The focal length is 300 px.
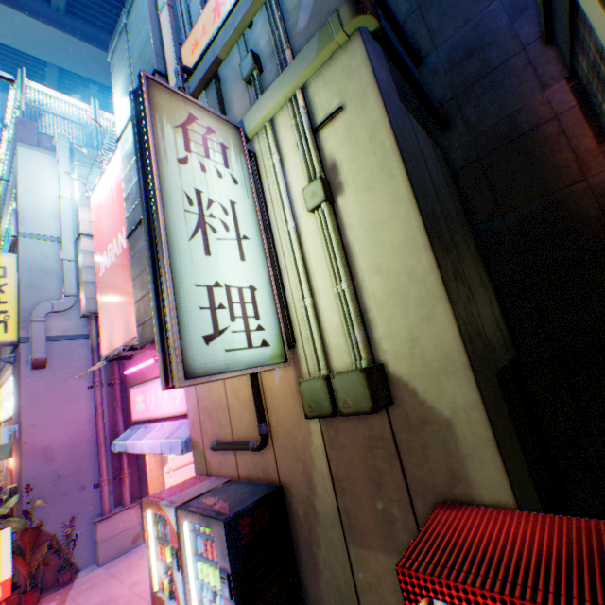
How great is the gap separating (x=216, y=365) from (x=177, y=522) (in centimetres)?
269

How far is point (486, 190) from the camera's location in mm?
4758

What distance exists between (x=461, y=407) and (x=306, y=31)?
4783mm

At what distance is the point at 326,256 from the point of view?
3.62 meters

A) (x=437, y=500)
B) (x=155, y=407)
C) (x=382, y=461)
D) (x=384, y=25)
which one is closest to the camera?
(x=437, y=500)

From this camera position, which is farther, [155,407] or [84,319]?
[84,319]

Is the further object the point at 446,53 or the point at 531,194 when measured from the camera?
the point at 446,53

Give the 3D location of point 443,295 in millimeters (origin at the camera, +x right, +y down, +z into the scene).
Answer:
(1277, -64, 2734)

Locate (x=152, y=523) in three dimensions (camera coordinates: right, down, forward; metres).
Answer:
(-2.32, 3.41, 4.68)

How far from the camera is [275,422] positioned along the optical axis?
13.6ft

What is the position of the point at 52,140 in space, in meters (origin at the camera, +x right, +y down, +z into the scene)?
(-8.49, -5.51, 10.27)

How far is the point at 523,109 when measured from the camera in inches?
176

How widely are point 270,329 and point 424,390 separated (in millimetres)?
1746

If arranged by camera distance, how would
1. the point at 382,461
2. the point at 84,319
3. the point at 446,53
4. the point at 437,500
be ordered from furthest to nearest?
the point at 84,319
the point at 446,53
the point at 382,461
the point at 437,500

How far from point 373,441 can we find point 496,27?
6.36 meters

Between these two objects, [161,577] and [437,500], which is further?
[161,577]

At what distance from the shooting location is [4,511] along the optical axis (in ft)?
22.8

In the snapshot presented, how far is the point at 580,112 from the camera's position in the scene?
4047 mm

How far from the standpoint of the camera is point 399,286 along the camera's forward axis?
301 centimetres

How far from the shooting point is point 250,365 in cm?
316

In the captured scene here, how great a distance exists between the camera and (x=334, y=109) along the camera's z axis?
3.59 metres

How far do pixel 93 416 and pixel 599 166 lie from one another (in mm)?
11706

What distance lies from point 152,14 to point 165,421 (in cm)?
896
